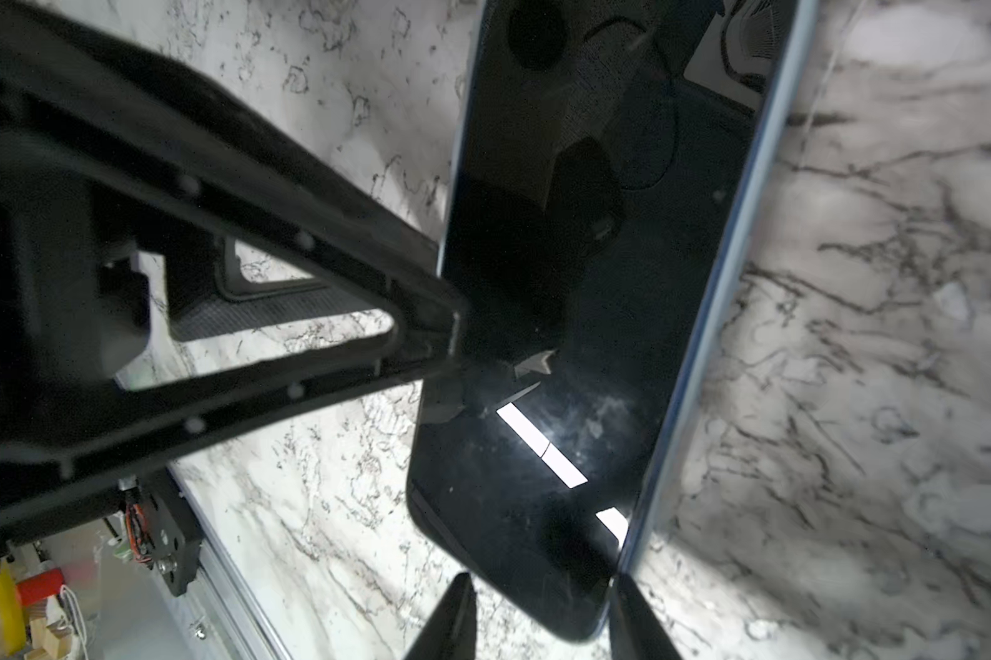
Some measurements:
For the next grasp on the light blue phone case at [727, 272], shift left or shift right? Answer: right
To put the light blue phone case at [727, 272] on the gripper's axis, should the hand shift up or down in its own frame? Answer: up
